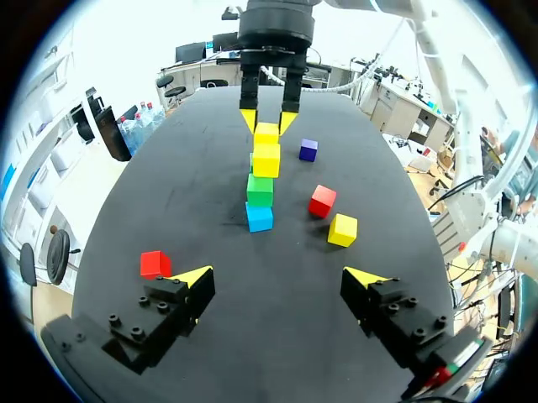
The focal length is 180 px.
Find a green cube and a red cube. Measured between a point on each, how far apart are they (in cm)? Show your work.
Green cube: at (258, 186), depth ≈ 20.4 cm
Red cube: at (322, 201), depth ≈ 23.6 cm
Offset in the image plane ≈ 8.5 cm
Depth offset = 23.6 − 20.4 = 3.2 cm
Straight-line distance = √(offset in the image plane² + depth offset²) = √(8.5² + 3.2²) = 9.1 cm
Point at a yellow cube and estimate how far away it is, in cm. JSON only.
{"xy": [345, 227], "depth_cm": 21.3}
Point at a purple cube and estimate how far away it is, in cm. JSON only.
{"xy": [308, 146], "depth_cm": 31.0}
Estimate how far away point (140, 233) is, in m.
0.213
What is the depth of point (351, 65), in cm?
171.9
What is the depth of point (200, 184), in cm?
27.9
